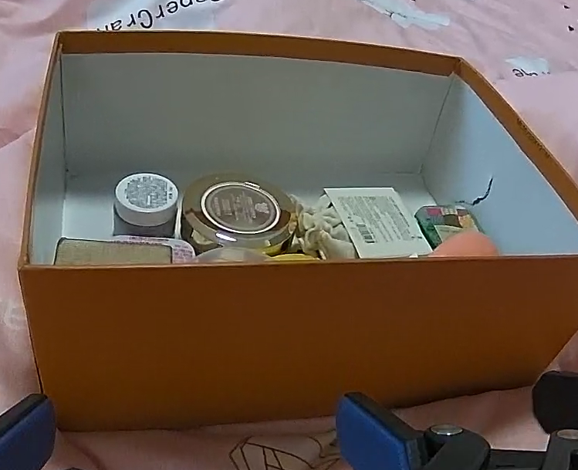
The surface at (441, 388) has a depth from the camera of 0.301 m.
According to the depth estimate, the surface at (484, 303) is 0.250 m from the camera.
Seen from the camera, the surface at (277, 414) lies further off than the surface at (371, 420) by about 0.159 m.
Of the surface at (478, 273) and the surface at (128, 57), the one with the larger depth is the surface at (128, 57).
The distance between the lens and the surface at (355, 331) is 0.241 m.
